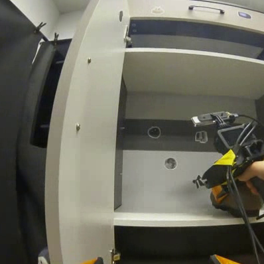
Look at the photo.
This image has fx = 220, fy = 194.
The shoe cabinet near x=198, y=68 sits 49.5 centimetres from the camera.
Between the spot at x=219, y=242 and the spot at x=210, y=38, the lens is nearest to the spot at x=219, y=242.
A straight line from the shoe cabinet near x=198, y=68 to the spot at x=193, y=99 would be 15.9 centimetres long.
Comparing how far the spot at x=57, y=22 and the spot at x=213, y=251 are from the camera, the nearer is the spot at x=213, y=251.
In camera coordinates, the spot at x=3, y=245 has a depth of 61.2 centimetres.
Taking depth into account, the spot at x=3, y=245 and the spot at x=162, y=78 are 88.3 centimetres apart.
